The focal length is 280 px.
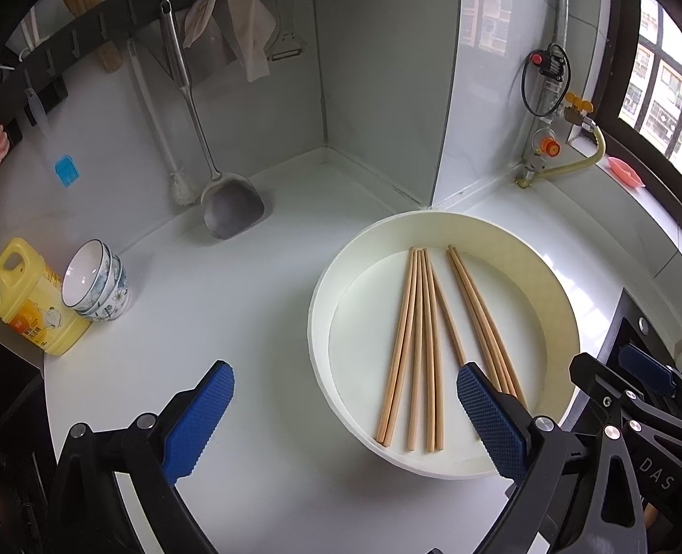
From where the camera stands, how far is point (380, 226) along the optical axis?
31.2cm

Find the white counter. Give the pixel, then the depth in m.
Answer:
(263, 354), 0.315 m

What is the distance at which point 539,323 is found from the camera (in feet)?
0.93

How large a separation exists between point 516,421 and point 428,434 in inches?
7.68

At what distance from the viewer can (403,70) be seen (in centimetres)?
27.2

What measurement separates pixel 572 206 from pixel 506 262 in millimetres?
296

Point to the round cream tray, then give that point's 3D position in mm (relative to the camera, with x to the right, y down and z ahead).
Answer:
(549, 272), at (248, -8, 265)

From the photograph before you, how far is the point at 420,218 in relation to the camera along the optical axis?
32.5 cm

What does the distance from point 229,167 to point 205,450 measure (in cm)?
42.9

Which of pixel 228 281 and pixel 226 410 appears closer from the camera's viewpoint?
pixel 226 410

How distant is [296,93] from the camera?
1.333ft

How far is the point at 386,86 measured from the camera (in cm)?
31.3

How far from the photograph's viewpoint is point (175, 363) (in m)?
0.31

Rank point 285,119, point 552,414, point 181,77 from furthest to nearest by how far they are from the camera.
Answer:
point 285,119 → point 181,77 → point 552,414

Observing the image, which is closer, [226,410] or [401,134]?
[226,410]

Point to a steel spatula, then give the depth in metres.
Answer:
(231, 203), 0.389 metres

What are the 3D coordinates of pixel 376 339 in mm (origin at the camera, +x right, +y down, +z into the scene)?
(38, 66, 291)

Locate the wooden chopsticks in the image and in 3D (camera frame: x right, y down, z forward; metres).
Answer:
(421, 345), at (0.084, 0.072, 0.277)

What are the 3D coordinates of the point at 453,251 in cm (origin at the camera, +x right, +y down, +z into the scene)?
(14.9, -3.5, 34.7)

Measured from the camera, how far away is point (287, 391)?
0.944 ft

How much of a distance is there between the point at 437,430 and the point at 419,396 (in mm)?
40

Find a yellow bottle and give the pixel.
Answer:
[27,310]
